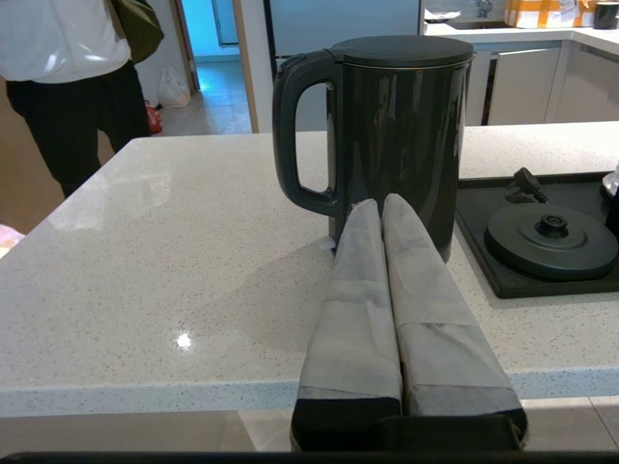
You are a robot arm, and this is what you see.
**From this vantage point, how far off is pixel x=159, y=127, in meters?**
3.967

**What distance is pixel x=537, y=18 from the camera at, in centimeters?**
192.5

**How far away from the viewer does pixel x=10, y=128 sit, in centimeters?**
201.7

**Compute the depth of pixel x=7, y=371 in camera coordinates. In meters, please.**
0.406

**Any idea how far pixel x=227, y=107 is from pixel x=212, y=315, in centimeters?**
439.1

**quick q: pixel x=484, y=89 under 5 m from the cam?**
Yes.

